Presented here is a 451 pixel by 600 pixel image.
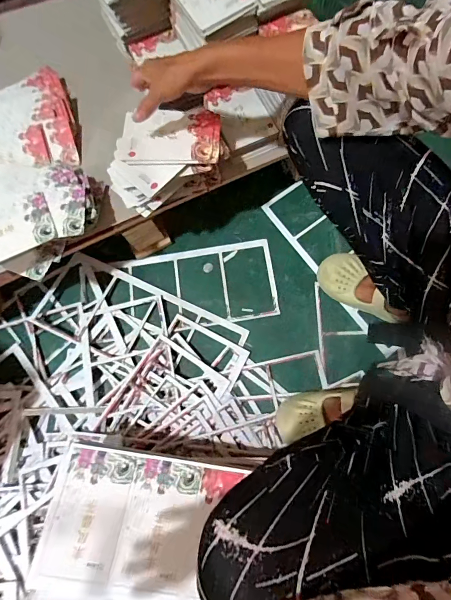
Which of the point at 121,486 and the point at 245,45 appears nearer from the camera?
the point at 245,45

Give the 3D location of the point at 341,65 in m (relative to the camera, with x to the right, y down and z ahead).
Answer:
(0.114, -0.231, 0.302)

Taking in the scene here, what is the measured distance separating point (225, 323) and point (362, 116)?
44.5 centimetres

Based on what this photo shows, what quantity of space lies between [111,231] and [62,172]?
0.119 m

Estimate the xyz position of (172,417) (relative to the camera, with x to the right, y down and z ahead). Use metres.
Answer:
(-0.089, 0.199, 0.635)

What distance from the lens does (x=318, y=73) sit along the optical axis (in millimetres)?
318

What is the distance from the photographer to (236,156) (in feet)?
1.853

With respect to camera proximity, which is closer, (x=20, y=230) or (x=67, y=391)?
(x=20, y=230)

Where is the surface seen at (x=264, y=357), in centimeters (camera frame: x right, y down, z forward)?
(7.6, 10.1, 66.3)

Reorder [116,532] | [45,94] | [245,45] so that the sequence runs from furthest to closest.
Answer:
[45,94]
[116,532]
[245,45]

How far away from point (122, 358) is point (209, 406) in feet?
0.614

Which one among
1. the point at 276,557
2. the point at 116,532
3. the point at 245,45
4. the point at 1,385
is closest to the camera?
the point at 276,557

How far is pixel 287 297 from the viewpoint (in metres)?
0.681

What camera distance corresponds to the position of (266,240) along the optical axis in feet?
2.301

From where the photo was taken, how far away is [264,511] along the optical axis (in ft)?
1.004

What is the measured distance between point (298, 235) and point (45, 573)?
64.6 centimetres

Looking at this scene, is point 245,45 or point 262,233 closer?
point 245,45

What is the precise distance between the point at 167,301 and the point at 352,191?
424 millimetres

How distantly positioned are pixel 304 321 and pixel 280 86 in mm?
426

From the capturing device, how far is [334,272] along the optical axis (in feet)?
2.086

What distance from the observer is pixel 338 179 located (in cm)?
38.5

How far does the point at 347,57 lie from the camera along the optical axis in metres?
0.297

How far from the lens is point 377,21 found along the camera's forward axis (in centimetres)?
27.6
